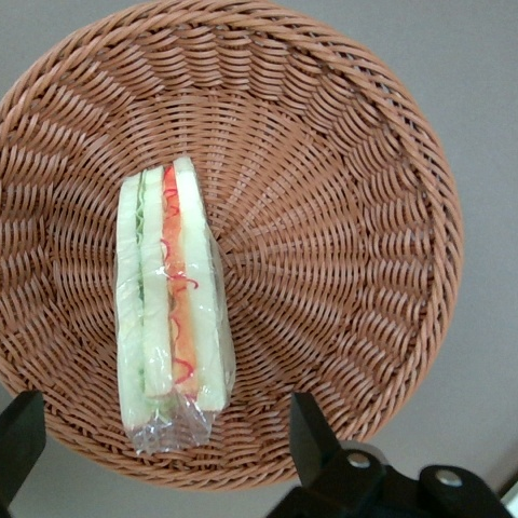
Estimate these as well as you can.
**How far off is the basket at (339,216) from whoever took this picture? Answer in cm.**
About 26.9 cm.

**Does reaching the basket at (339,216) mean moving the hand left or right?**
Right.

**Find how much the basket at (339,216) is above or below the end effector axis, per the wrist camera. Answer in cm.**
Up: 6.5 cm.

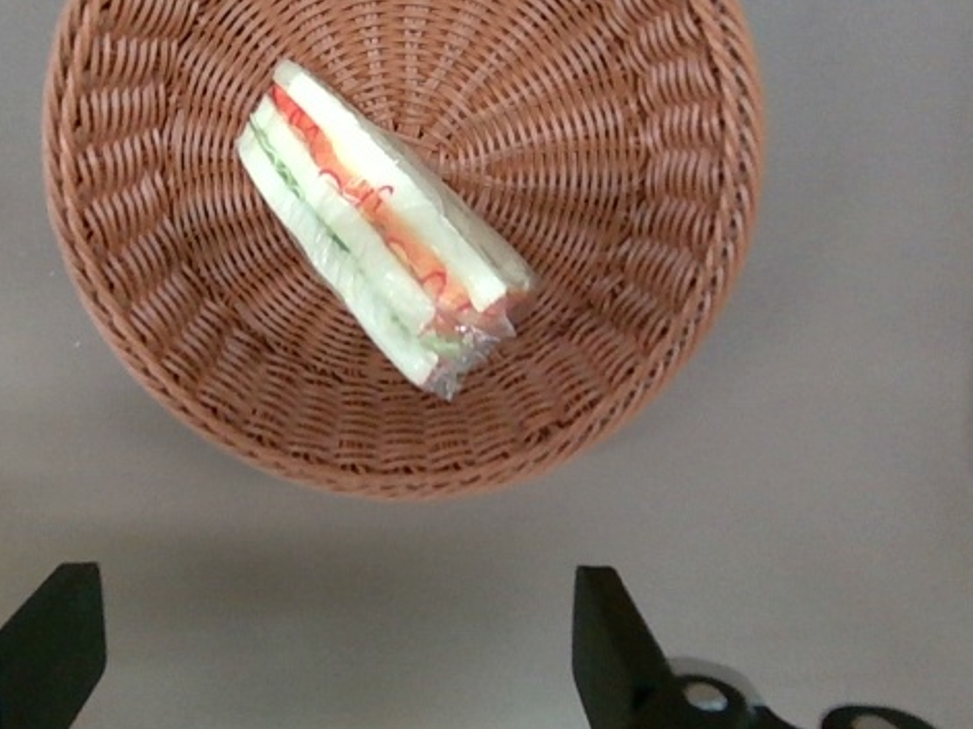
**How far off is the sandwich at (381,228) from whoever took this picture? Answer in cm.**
About 28.8 cm.

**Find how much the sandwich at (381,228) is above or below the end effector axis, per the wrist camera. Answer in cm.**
Up: 6.4 cm.

